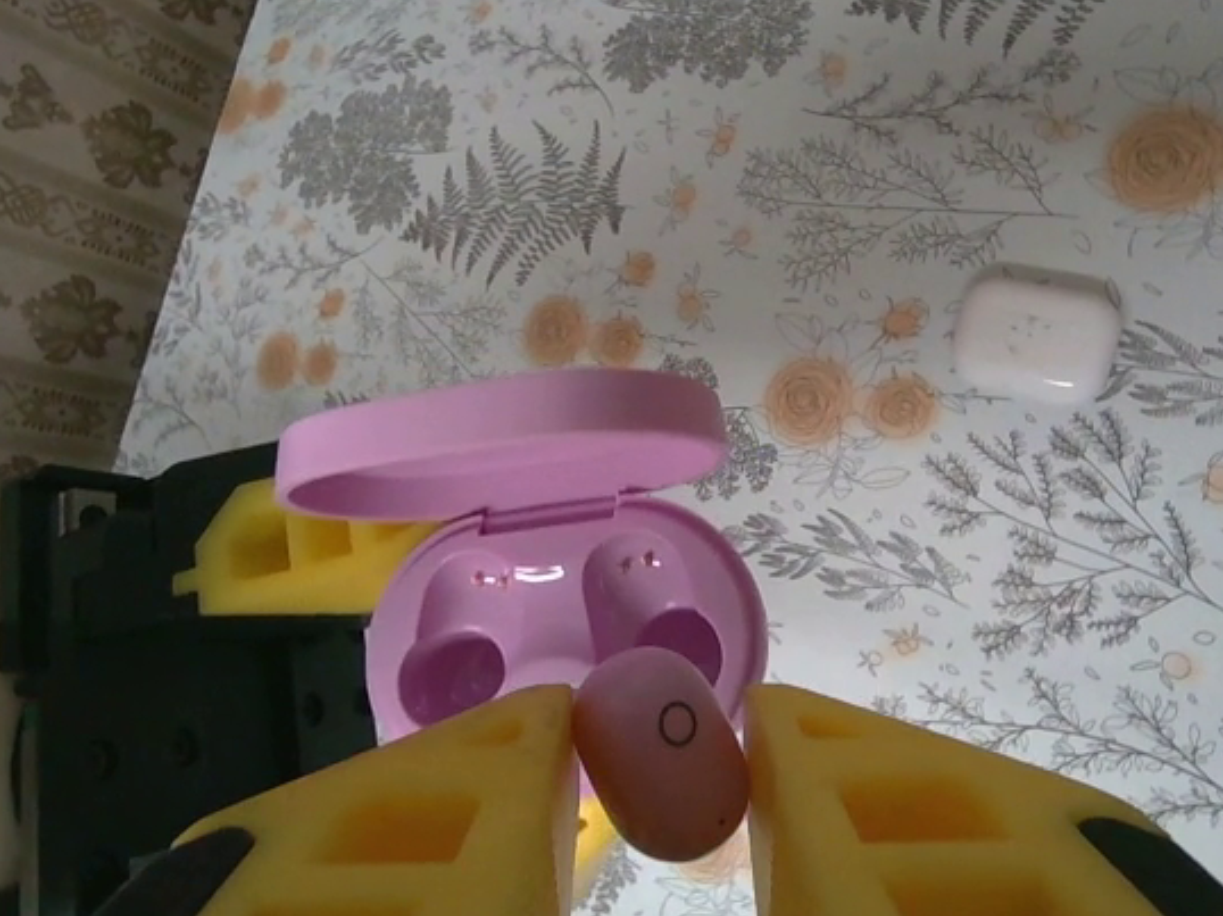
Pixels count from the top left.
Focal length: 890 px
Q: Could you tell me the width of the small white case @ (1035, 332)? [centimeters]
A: The small white case @ (1035, 332): about 5.9 centimeters.
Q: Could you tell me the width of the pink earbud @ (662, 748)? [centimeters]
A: The pink earbud @ (662, 748): about 1.5 centimeters.
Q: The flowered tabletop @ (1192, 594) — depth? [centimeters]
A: 31.8 centimeters from the camera.
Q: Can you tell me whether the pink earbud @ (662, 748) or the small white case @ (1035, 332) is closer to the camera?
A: Should be the pink earbud.
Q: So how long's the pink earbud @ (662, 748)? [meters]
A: I'd guess 0.021 meters.
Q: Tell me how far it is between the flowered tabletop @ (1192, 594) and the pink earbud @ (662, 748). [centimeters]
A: Roughly 30.5 centimeters in a straight line.
